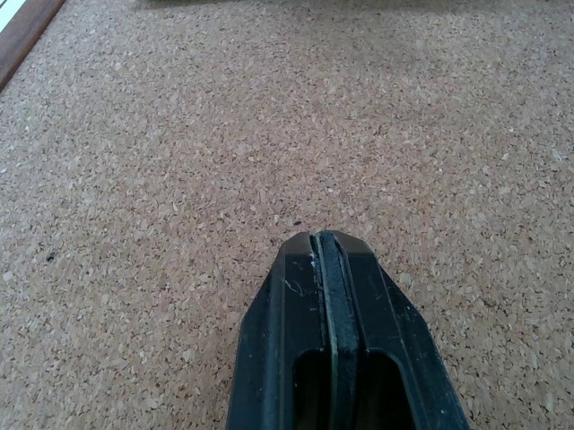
Query: Is pixel (250, 167) or pixel (367, 257) the nearer one? Tell me briefly.
Result: Weighing pixel (250, 167) against pixel (367, 257) for camera distance, the nearer is pixel (367, 257).
Query: Give me the range from the camera to pixel (495, 266). Answer in inches. Tell me briefly.
Result: The distance from the camera to pixel (495, 266) is 4.0 in.
Query: Can you measure pixel (199, 100) to pixel (495, 266) (inches)? Tell me briefly.
Result: Between pixel (199, 100) and pixel (495, 266), the distance is 4.7 in.
Query: how far is it pixel (64, 151) to pixel (367, 257)
Answer in inches. Tell me briefly.
Result: In the real scene, pixel (64, 151) and pixel (367, 257) are separated by 4.8 in, point to point.
Query: whats closer to the camera pixel (199, 100) or pixel (199, 322)
Tell me briefly.
Result: Between pixel (199, 100) and pixel (199, 322), the one that comes first in depth is pixel (199, 322).
Query: Depth to pixel (64, 151), please. Answer in inches. Tell me briefly.
Result: Pixel (64, 151) has a depth from the camera of 5.2 in.
